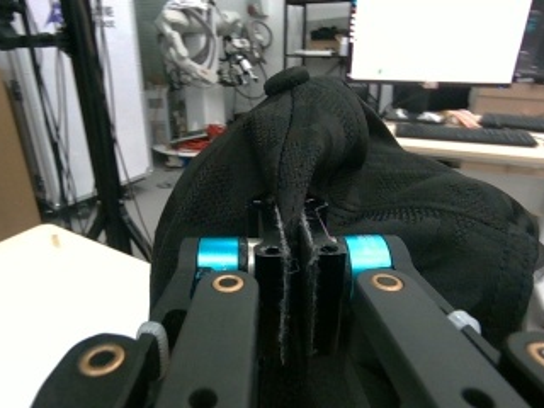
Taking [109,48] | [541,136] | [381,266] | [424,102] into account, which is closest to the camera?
[381,266]

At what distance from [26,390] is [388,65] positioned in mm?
1604

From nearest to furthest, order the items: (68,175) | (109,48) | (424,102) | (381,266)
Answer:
1. (381,266)
2. (68,175)
3. (424,102)
4. (109,48)

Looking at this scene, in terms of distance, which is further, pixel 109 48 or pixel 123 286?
pixel 109 48

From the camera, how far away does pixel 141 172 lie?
2480mm

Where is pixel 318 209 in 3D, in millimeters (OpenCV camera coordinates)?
(13, 2, 103)

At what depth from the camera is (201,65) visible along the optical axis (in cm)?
285.8

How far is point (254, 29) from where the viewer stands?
3.314 metres

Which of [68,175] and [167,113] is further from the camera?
[167,113]

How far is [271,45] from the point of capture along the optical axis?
3.362 m

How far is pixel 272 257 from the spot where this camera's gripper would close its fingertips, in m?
0.033

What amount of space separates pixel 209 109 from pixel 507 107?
2109 mm

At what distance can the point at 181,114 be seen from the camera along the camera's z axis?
3171 mm

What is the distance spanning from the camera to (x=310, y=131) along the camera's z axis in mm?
109

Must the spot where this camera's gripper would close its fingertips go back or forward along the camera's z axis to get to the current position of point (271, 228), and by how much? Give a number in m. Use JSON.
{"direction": "back", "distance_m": 0.021}

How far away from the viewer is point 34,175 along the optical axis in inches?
73.87

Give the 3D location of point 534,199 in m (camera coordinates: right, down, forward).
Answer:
(1.118, -0.018, 1.658)

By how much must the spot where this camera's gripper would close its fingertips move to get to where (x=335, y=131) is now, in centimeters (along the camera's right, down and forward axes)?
(2.0, -2.9, 0.5)

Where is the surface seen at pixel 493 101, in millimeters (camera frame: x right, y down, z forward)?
(1264, -590, 2203)

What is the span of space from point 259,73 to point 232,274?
3.493m

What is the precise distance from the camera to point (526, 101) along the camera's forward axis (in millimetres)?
2121

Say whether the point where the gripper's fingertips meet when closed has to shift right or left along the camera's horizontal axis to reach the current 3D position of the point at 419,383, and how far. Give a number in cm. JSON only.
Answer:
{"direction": "right", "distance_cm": 1.9}

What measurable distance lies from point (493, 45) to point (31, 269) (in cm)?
161.4

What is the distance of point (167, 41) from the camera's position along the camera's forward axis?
267.5 cm

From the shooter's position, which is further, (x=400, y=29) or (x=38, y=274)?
(x=400, y=29)

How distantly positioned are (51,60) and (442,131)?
1.452 meters

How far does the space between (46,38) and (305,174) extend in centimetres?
140.8
